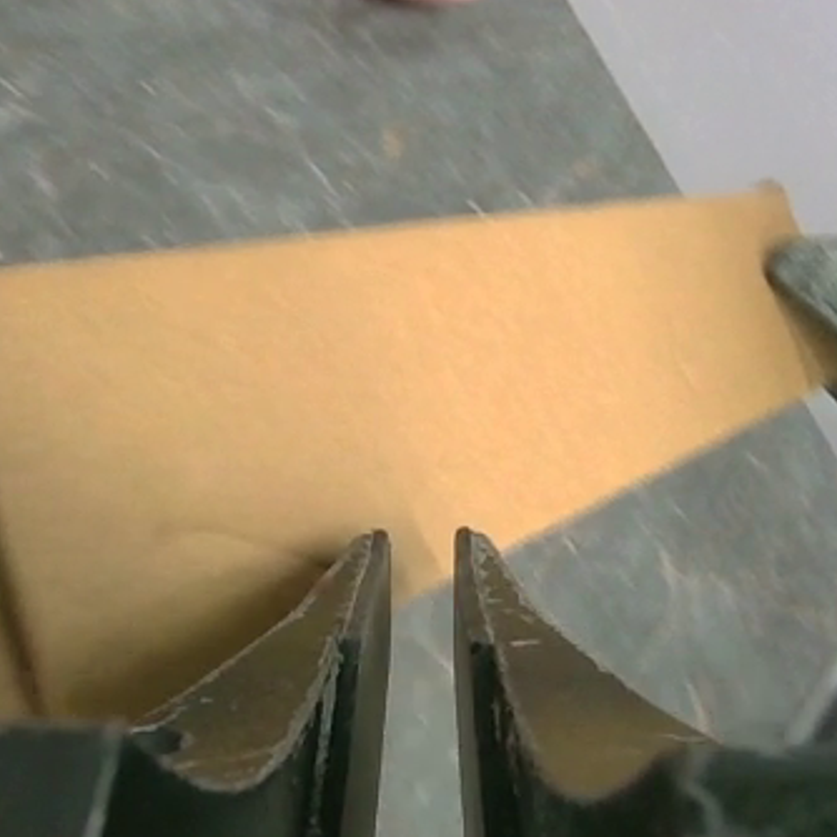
To line the gripper up with the box at pixel x=43, y=484, it needs to move 48 mm to the left.
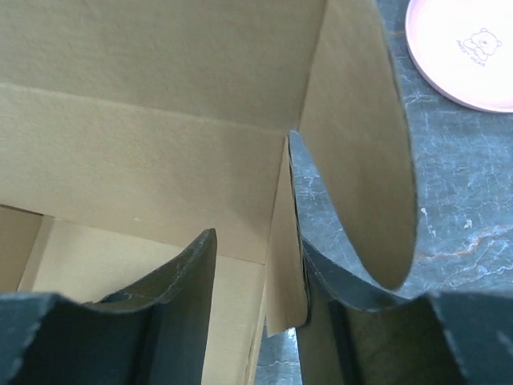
To line the gripper up with the pink plate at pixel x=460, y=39, it needs to move 248 mm to the right.
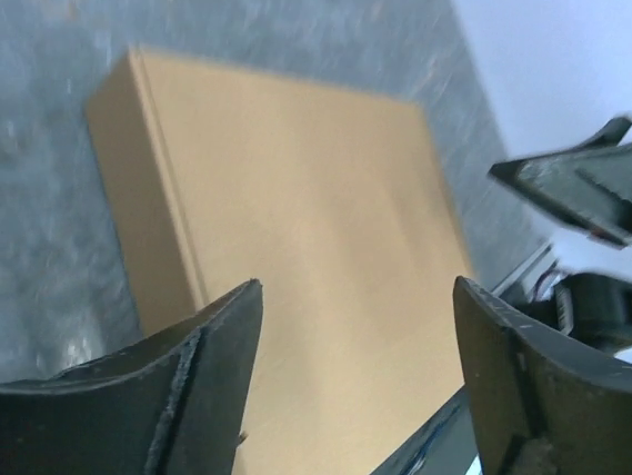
To line the gripper up with the box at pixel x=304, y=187, it needs to move 31 mm to the left.
